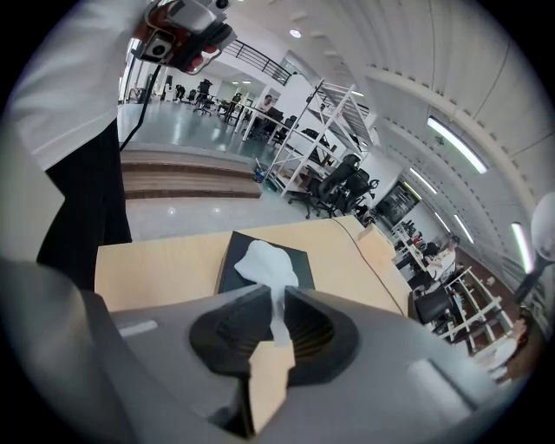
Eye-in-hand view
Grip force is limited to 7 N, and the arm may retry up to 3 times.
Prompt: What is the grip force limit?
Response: The grip force limit is 7 N.

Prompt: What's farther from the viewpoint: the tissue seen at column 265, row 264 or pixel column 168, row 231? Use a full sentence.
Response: Checking the tissue seen at column 265, row 264 against pixel column 168, row 231, the farther from the camera turns out to be pixel column 168, row 231.

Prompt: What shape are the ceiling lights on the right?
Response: They are long, thin strips.

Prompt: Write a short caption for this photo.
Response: A wrist camera looks over a wooden table in a large, bright workspace with office chairs.

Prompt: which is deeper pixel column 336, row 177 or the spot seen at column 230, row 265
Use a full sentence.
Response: In terms of distance to the camera, between pixel column 336, row 177 and the spot seen at column 230, row 265 the larger belongs to pixel column 336, row 177.

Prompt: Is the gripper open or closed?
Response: Mostly closed

